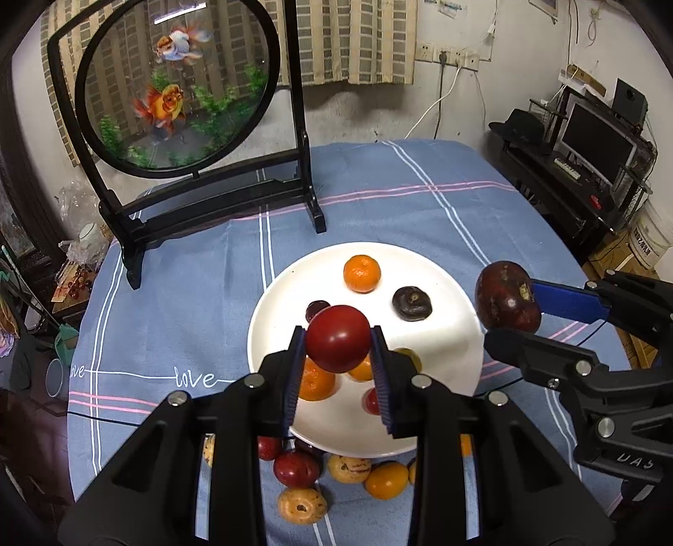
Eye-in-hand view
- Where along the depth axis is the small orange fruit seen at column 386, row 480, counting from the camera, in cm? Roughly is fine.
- about 17 centimeters
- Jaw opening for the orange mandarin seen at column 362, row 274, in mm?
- about 45 millimeters
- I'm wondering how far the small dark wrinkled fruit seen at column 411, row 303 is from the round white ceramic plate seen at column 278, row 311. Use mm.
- about 153 millimeters
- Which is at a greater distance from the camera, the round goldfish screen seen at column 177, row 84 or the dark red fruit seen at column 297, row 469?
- the round goldfish screen
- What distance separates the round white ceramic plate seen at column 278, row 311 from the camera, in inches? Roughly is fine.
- about 11 inches
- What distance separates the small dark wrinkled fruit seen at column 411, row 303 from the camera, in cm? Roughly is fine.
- about 28 centimeters
